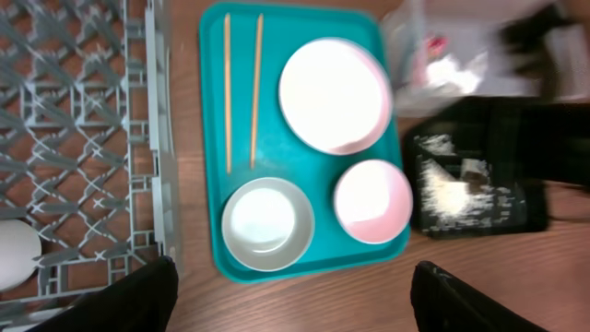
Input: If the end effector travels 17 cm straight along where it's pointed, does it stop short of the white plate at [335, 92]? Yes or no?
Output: Yes
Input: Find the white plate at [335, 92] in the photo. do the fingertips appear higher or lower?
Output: Lower
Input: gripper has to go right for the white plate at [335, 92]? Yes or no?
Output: Yes
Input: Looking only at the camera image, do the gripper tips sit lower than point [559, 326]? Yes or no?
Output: No
